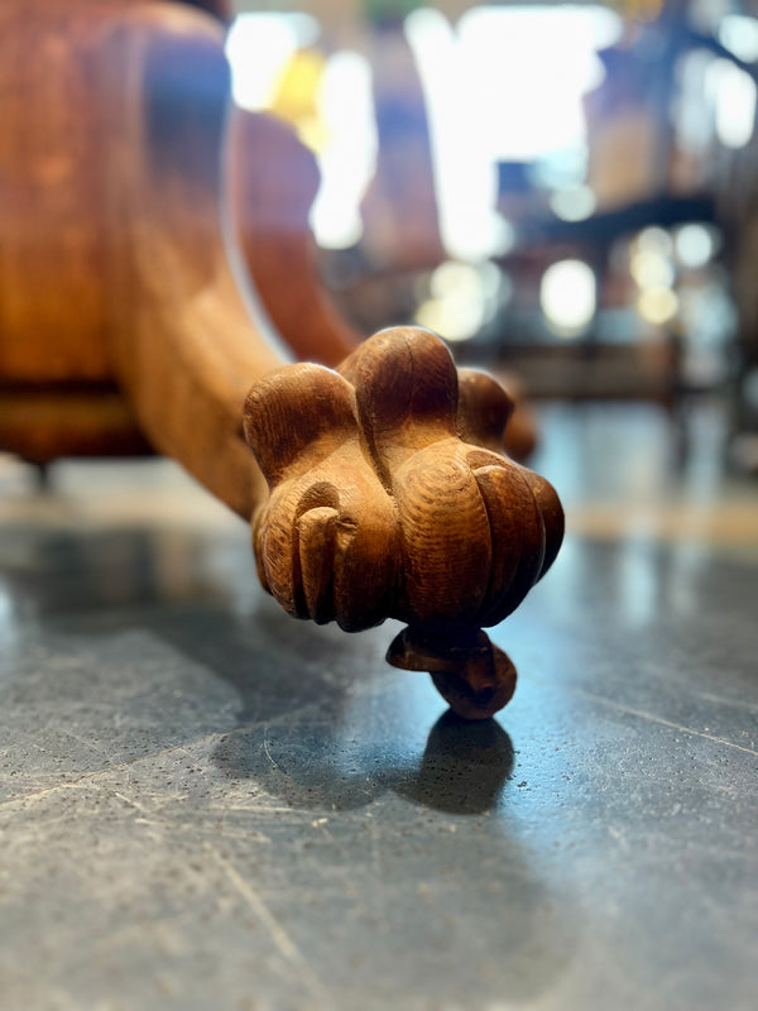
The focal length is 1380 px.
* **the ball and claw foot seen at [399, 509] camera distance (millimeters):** 443
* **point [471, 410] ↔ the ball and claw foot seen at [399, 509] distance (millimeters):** 68
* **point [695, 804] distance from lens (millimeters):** 441
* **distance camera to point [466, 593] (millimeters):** 439
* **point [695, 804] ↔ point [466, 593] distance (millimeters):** 99
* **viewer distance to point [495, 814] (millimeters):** 433
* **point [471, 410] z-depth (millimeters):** 494
